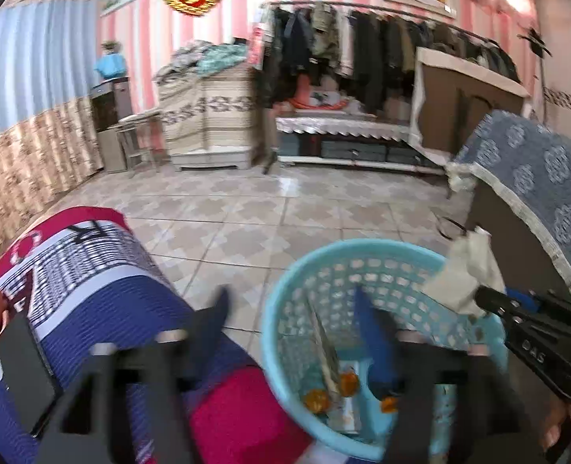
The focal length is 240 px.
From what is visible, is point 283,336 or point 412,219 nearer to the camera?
point 283,336

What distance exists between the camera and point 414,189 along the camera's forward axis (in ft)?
5.162

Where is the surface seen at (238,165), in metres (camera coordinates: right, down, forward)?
(-0.378, -0.525, 1.872)

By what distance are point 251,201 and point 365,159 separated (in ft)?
3.157

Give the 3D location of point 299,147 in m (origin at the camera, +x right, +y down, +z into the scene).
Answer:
(0.108, -0.648, 1.812)

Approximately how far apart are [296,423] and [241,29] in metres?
2.426

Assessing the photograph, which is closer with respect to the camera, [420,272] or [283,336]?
[283,336]

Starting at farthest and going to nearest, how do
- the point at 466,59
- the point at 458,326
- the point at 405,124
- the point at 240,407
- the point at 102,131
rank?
the point at 102,131
the point at 405,124
the point at 466,59
the point at 458,326
the point at 240,407

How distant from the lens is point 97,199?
163.9cm

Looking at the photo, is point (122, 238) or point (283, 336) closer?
point (283, 336)

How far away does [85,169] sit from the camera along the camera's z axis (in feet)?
6.500

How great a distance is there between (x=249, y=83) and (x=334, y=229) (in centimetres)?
120.6

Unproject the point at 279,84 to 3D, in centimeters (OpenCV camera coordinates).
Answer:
(-4.2, -99.8, 144.6)

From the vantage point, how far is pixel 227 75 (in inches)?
56.98

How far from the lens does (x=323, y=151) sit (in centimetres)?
179.1

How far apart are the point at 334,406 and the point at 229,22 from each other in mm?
2528

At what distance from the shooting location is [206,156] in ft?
5.974

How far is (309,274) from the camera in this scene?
0.268 m

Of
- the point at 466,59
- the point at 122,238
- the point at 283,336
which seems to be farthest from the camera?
the point at 466,59

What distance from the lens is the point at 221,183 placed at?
1685 mm

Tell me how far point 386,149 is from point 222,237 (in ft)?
4.549

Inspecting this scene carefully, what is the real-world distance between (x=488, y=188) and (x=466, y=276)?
586 millimetres

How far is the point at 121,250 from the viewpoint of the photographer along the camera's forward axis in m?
0.289
